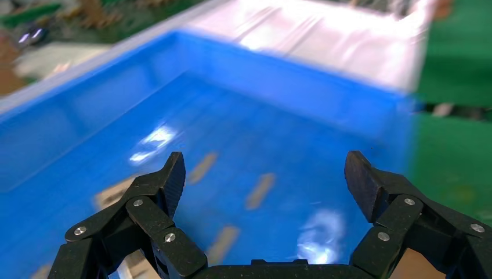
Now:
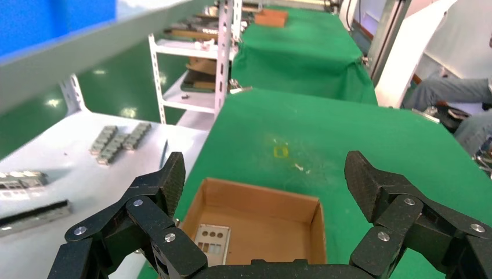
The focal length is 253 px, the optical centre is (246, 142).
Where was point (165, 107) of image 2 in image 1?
hidden
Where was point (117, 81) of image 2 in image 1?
hidden
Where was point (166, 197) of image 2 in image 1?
on the gripper
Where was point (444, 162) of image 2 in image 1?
out of view
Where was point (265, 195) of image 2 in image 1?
hidden
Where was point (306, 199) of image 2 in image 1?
out of view
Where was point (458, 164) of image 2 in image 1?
out of view
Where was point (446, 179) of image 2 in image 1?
out of view
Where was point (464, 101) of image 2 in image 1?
out of view
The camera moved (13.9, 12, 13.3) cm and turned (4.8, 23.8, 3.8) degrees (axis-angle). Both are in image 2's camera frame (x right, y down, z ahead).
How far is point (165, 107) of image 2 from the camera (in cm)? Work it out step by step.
Match in image 1: hidden, so can't triangulate
Depth by eye ≈ 221.4 cm
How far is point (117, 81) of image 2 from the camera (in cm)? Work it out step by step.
Match in image 1: hidden, so can't triangulate
Depth by eye ≈ 249.4 cm
